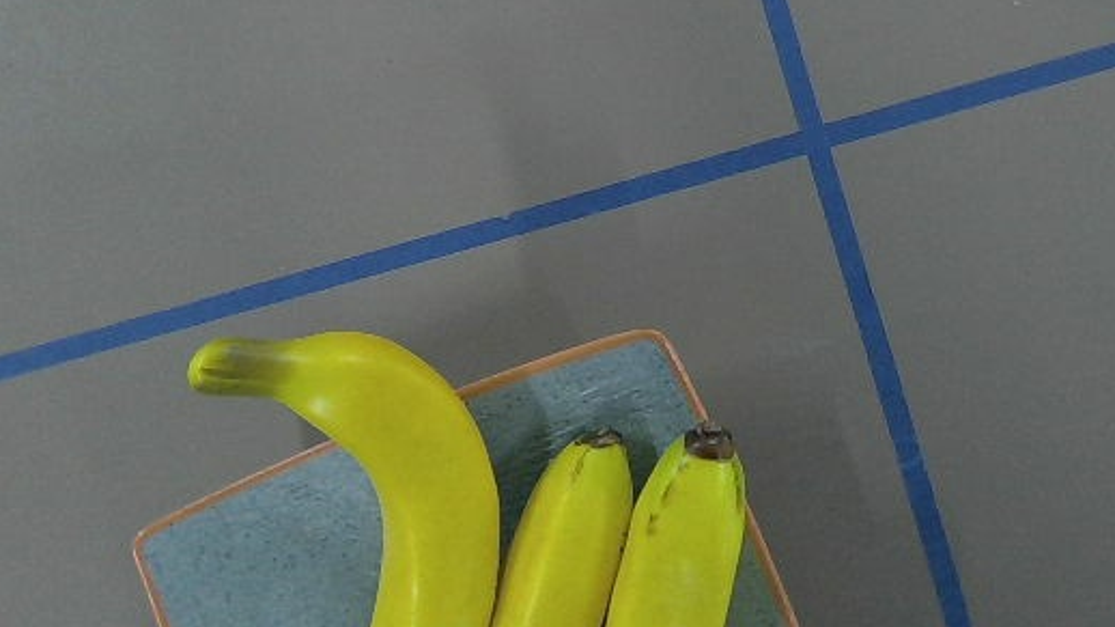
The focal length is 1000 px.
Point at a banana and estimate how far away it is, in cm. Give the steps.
Position in the image: (567, 544)
Endpoints: (505, 572), (607, 599)
Apparent size = √((607 - 505)² + (599 - 572)²) = 106 px
Actual size ≈ 3.7 cm
Depth = focal length × actual size / apparent size = 1000 × 3.7 / 106 = 34.9 cm
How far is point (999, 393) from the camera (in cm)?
40.8
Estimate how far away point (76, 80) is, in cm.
43.8
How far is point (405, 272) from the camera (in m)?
0.424
